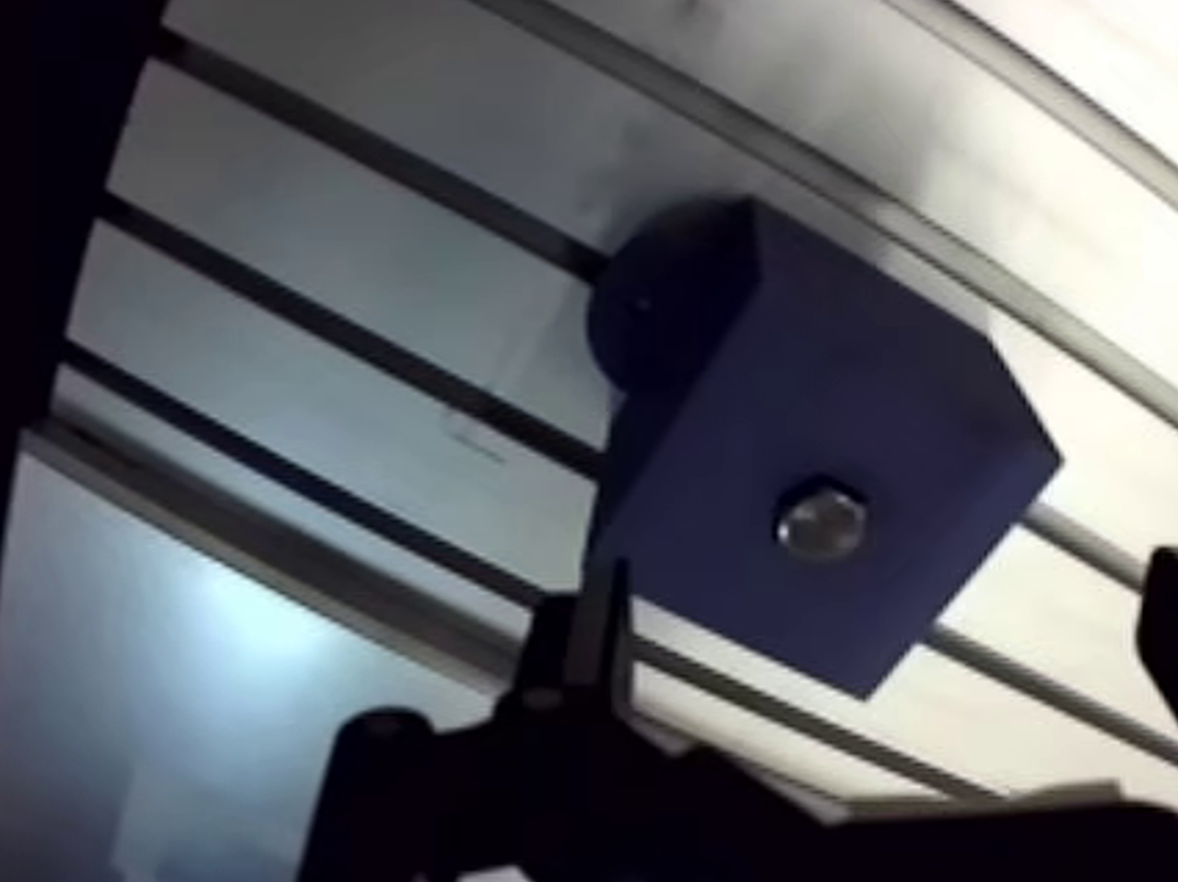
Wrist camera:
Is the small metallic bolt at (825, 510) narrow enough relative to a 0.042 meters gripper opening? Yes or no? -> yes
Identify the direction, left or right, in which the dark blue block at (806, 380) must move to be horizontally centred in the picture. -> left
